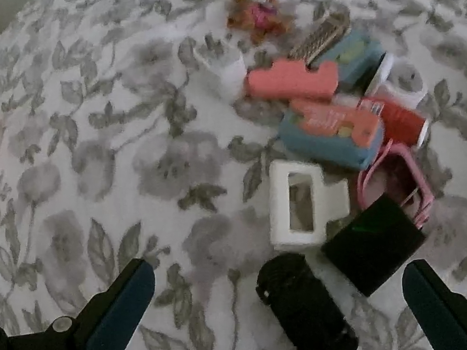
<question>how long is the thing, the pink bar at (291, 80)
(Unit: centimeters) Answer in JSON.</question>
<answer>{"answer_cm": 7.1}</answer>
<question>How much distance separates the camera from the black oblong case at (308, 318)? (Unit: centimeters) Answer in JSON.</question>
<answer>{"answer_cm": 15.1}</answer>
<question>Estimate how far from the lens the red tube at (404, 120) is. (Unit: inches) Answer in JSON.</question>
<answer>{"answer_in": 7.6}</answer>
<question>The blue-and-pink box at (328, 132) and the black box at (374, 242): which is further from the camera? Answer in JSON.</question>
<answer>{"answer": "blue-and-pink box"}</answer>
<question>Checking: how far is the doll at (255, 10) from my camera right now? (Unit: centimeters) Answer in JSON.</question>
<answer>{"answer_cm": 24.5}</answer>
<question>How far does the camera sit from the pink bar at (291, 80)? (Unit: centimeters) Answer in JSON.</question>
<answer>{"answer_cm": 21.3}</answer>
